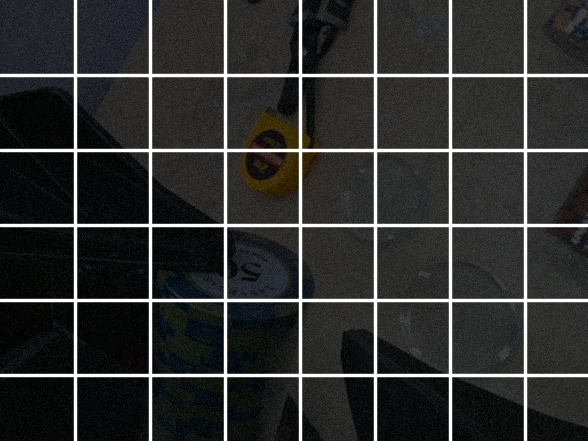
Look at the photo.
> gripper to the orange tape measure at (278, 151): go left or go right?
Looks like right.
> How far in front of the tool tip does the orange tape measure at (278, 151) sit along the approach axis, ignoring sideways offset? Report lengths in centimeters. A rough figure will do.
Still 26 cm.
